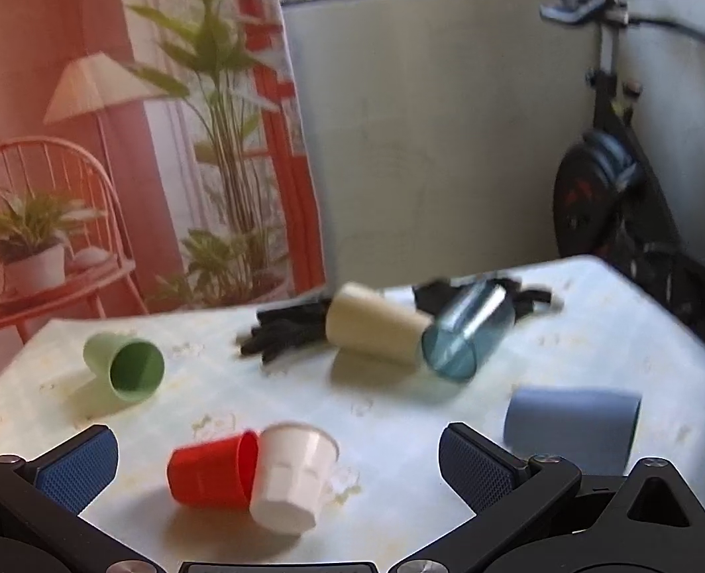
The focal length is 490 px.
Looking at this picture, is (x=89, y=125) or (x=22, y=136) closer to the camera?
(x=22, y=136)

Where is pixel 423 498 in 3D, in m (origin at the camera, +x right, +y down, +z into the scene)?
(0.058, 0.161, 0.354)

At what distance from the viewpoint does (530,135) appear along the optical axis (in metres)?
1.500

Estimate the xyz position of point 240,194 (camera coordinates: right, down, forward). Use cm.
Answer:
(-26.6, -22.3, 115.6)

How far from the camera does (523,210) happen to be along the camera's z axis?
1.601m

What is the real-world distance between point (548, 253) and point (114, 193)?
139.5 centimetres

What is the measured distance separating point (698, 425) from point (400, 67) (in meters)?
1.310

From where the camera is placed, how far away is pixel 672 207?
3.993 feet

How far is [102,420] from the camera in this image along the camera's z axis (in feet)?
1.549

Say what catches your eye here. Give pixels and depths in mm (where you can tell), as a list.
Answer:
- clear blue cup (467,335)
- cream cup (378,323): 508 mm
- pale blue cup (573,422): 331 mm
- white cup (293,475): 326 mm
- red cup (211,468): 336 mm
- green cup (126,364): 513 mm

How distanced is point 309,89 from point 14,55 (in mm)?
857

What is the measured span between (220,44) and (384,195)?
72.7 cm

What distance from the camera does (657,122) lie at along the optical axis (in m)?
1.210

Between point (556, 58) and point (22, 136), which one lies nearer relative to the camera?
point (22, 136)

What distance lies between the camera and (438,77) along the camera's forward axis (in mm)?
1420

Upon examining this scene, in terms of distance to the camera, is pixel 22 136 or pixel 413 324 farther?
pixel 22 136

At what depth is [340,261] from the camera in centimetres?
163.6

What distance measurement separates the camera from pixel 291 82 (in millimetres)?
1151
